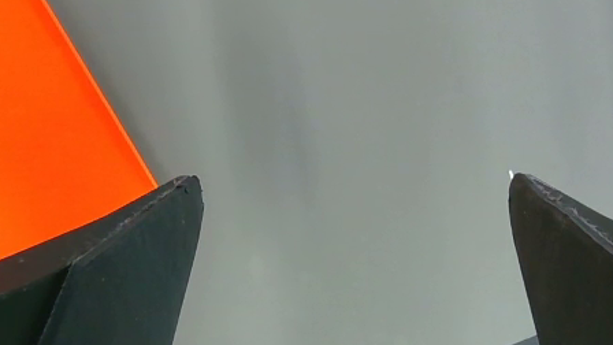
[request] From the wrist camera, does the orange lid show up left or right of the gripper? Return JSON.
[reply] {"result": "left"}
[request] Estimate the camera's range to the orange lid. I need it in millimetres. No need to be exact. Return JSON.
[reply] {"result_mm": 265}
